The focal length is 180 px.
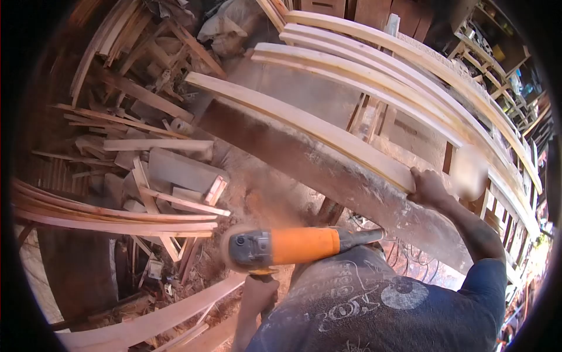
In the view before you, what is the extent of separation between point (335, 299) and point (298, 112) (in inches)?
20.61

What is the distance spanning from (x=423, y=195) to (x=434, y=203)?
0.035m

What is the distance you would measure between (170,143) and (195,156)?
271 mm

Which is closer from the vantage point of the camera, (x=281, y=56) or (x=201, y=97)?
(x=281, y=56)

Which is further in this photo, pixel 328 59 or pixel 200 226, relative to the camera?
pixel 200 226

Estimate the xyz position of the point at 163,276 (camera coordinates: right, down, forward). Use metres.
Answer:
(-1.360, 1.051, 1.440)

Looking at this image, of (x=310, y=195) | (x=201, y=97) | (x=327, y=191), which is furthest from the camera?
(x=201, y=97)

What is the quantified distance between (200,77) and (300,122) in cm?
42.6

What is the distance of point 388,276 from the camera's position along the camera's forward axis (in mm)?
231

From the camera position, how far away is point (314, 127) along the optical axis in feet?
1.770

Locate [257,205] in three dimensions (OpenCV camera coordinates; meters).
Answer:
(-0.227, 0.193, 1.432)

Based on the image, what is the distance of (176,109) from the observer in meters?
1.446

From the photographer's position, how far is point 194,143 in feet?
4.723

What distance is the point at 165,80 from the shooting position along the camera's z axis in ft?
4.215

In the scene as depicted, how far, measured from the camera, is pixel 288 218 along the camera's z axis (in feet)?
4.525

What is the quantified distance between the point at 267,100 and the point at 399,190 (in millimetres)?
523

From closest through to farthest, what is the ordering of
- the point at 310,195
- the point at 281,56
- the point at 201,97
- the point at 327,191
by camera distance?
the point at 327,191
the point at 281,56
the point at 310,195
the point at 201,97

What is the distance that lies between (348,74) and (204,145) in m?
1.343

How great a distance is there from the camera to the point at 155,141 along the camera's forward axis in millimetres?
1236

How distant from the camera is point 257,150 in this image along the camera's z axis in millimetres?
605

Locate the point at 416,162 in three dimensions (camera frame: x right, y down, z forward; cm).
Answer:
(47.7, -7.0, 52.8)

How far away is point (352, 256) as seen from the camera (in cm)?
37.0
